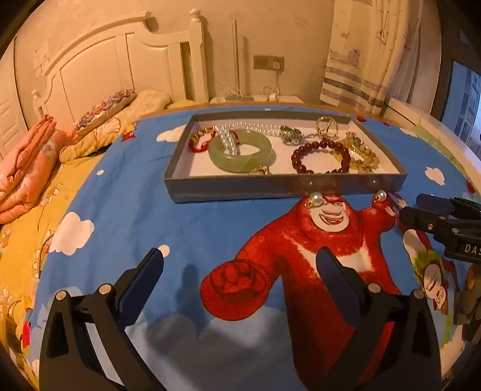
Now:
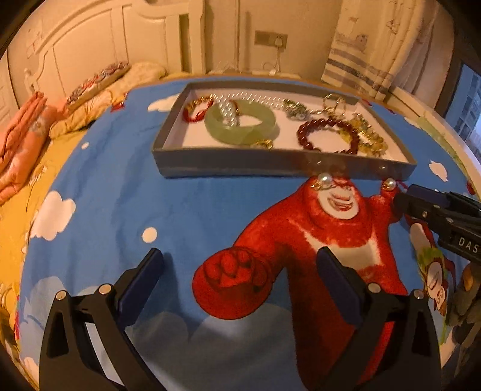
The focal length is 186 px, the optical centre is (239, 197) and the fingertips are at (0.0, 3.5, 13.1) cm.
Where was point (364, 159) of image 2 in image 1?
[355, 176]
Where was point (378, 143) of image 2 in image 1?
[369, 158]
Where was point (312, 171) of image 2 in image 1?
[304, 192]
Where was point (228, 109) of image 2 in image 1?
[228, 139]
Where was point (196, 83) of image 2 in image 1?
[200, 114]
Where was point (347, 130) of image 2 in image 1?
[339, 149]
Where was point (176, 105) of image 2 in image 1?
[182, 136]
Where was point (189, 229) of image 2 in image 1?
[197, 245]
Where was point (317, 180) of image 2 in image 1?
[309, 199]
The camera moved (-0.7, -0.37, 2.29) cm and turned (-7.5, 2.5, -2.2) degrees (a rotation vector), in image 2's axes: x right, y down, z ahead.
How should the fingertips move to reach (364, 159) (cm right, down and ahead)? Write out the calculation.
Same point in image 1: (355, 176)
Lens distortion: too large to triangulate
Depth ≈ 14.3 cm
Right of the camera ≈ 11.7 cm
Down from the camera ≈ -3.6 cm
Offset = (right, down, depth) - fingertips = (11.7, -3.6, 14.3) - (0.0, 3.5, 13.1) = (11.7, -7.1, 1.2) cm
Between the fingers? no
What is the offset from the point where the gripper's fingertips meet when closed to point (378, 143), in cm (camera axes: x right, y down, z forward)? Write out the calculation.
Same point in image 1: (369, 158)
Lens distortion: too large to triangulate
Depth ≈ 18.8 cm
Right of the camera ≈ 18.4 cm
Down from the camera ≈ -7.3 cm
Offset = (right, down, depth) - fingertips = (18.4, -7.3, 18.8) - (0.0, 3.5, 13.1) = (18.4, -10.8, 5.7) cm
Between the fingers? no
